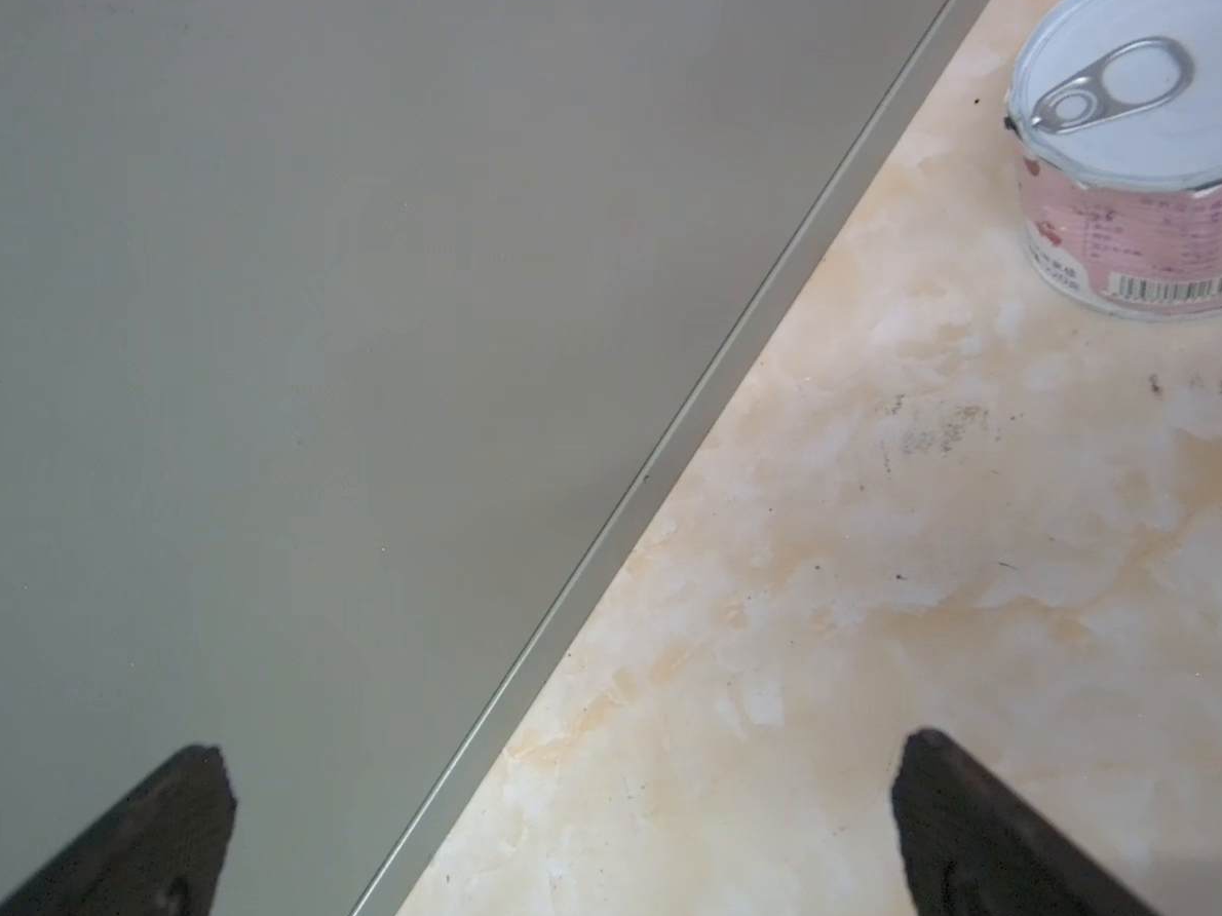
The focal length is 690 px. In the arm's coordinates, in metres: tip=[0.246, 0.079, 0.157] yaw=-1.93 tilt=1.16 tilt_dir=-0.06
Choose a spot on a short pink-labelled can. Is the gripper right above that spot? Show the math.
Short pink-labelled can: at (1191, 113)
Spot straight below the gripper: (844, 826)
Offset right in the picture ≈ 0.131 m
Offset up in the picture ≈ 0.130 m
Picture right, in the arm's axes = (cos(yaw), sin(yaw)) = (cos(-1.93), sin(-1.93)) = (-0.352, -0.936)
Picture up, in the arm's axes = (-sin(yaw), cos(yaw)) = (0.936, -0.352)
Move = offset right × picture right + offset up × picture up = 0.131 × (-0.352, -0.936) + 0.130 × (0.936, -0.352) = (0.076, -0.168) m
Target = tip + move = (0.246, 0.079) + (0.076, -0.168) = (0.322, -0.089) m
Length of the move = √(0.076² + (-0.168)²) = 0.184 m
Lined up (within 0.02 m)? 0.184 ≥ 0.02, so no
